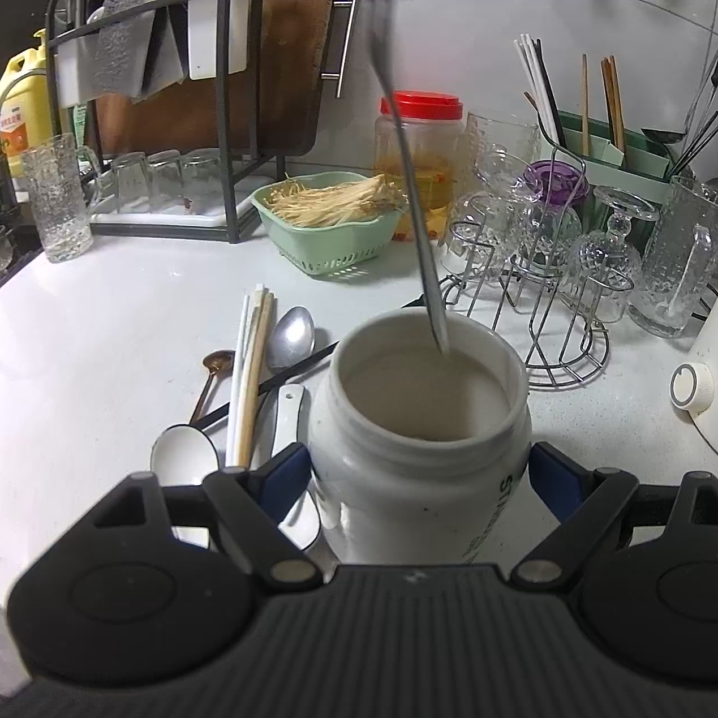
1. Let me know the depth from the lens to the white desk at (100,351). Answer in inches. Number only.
11.3
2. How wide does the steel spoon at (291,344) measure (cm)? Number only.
4.1
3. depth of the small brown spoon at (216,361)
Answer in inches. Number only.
11.5
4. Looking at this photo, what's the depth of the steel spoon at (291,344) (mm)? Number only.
294
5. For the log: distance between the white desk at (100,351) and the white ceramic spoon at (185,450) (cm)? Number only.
16.0
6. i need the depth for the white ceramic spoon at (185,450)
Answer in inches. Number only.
8.7
